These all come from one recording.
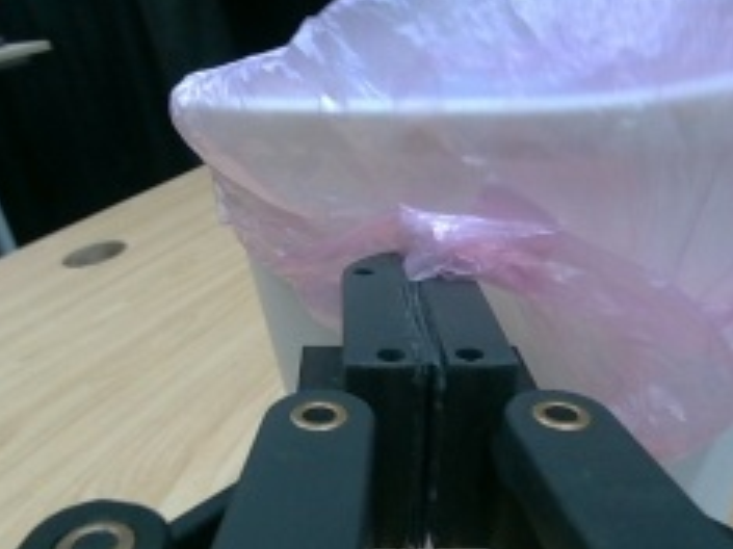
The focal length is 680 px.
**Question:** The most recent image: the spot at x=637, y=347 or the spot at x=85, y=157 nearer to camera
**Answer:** The spot at x=637, y=347.

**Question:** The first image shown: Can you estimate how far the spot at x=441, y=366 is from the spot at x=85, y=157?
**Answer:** 271.6 cm.

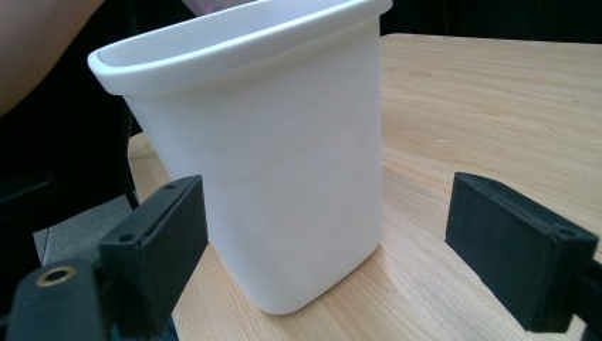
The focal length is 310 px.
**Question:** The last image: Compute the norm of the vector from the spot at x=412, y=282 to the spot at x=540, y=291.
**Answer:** 13.2 cm.

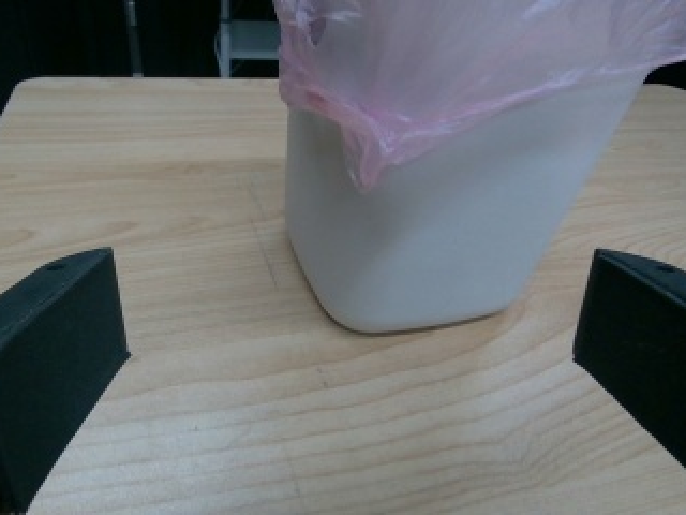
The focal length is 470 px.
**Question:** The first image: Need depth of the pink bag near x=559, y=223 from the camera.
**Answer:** 11.1 cm.

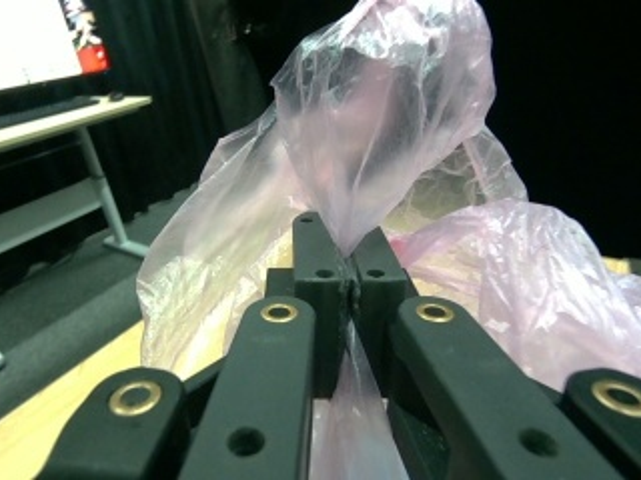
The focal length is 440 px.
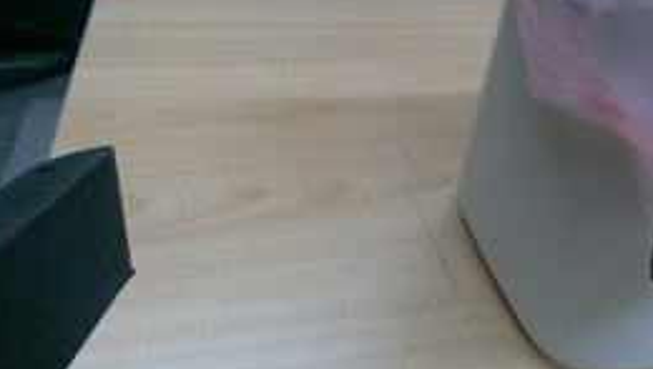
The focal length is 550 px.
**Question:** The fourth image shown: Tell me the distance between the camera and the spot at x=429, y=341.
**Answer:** 6.9 cm.

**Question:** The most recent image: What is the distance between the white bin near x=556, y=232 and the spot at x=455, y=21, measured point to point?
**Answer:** 26.9 cm.

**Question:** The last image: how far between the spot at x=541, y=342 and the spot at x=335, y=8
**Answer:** 27.9 cm.

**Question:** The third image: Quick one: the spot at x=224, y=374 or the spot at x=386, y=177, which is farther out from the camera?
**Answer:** The spot at x=224, y=374.

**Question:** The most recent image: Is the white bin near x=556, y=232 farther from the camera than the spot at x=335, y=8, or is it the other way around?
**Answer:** The spot at x=335, y=8.

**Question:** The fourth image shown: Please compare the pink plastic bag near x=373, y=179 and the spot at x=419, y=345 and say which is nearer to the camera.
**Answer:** The spot at x=419, y=345.

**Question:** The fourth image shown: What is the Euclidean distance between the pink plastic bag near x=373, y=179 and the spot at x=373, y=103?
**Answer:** 1.6 cm.

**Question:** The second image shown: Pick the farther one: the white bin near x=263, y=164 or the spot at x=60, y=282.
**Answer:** The white bin near x=263, y=164.

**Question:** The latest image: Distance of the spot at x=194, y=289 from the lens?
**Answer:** 19.5 cm.

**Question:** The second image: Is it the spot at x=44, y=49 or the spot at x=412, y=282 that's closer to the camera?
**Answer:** The spot at x=412, y=282.

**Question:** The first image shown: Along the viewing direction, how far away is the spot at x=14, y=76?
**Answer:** 227.6 cm.

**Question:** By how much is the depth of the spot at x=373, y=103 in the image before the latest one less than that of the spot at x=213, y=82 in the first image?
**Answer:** 4.3 cm.

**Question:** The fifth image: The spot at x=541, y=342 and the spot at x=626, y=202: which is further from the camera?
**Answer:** The spot at x=541, y=342.

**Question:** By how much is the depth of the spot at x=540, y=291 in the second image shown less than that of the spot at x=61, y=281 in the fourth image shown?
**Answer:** 191.4 cm.

